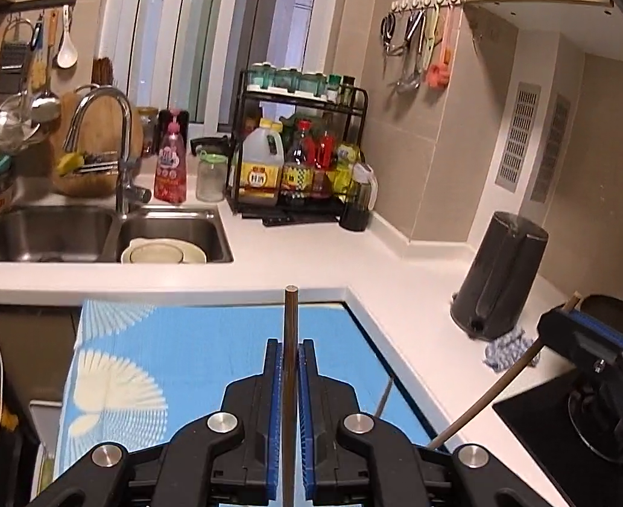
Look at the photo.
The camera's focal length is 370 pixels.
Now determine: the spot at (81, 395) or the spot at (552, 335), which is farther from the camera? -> The spot at (81, 395).
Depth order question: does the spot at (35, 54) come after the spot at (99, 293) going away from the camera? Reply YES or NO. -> YES.
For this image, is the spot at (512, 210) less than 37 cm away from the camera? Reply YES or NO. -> NO.
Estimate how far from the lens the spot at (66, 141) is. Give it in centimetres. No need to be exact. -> 71 cm.
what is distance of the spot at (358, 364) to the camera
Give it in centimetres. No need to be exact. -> 66 cm.
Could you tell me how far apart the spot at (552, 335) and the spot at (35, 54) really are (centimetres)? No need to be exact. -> 131 cm.
